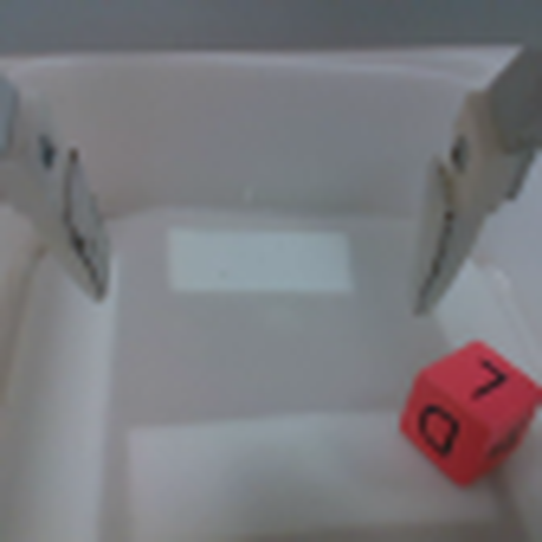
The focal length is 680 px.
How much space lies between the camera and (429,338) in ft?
1.087

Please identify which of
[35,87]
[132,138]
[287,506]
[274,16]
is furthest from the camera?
[274,16]

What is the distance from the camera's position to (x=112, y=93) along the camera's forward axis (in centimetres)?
34.5

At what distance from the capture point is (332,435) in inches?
11.00

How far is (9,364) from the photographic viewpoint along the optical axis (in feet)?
0.967

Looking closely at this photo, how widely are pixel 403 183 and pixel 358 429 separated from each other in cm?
16.6

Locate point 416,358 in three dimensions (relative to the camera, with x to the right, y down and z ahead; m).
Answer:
(0.065, 0.041, 0.320)

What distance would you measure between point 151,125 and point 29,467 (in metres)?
0.186

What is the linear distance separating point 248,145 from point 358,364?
0.143 meters

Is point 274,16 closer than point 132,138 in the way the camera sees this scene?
No

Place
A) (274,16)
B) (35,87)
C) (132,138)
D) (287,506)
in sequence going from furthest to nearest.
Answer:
(274,16) > (132,138) > (35,87) > (287,506)

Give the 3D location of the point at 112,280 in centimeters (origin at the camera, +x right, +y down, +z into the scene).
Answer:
(-8.3, 0.4, 34.1)

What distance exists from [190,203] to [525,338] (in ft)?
0.645

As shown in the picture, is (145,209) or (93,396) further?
(145,209)

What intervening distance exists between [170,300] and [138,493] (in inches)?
4.22

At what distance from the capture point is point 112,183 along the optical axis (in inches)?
14.79

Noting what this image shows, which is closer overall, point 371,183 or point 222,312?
point 222,312

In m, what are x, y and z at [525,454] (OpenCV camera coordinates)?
(0.102, 0.075, 0.282)

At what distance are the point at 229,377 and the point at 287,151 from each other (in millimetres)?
146

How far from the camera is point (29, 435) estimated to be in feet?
0.875

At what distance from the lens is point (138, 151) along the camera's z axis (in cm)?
36.8

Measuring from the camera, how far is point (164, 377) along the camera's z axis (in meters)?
0.295

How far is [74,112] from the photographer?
0.343 metres
